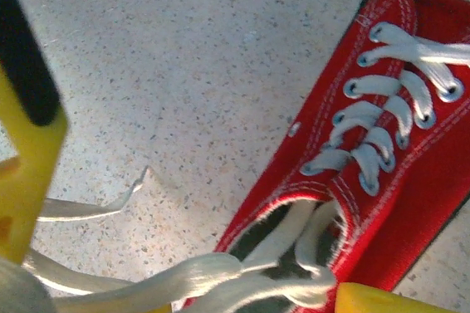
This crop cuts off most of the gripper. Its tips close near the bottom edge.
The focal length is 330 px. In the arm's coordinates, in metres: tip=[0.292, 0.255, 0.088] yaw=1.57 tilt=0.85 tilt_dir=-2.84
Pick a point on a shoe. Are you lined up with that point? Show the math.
Shoe: pixel (399, 134)
Going straight down, the gripper lands at: (252, 300)
Offset right in the picture ≈ 0.049 m
Offset up in the picture ≈ 0.058 m
Picture right, in the arm's axes = (cos(yaw), sin(yaw)) = (cos(1.57), sin(1.57)) = (0.001, 1.000)
Picture up, in the arm's axes = (-sin(yaw), cos(yaw)) = (-1.000, 0.001)
Move = offset right * picture right + offset up * picture up = 0.049 * (0.001, 1.000) + 0.058 * (-1.000, 0.001) = (-0.058, 0.049) m
New position = tip + move = (0.292, 0.255) + (-0.058, 0.049) = (0.234, 0.304) m
Distance to move = sqrt((-0.058)^2 + 0.049^2) = 0.076 m
Lined up (within 0.02 m)? 0.076 >= 0.02, so no
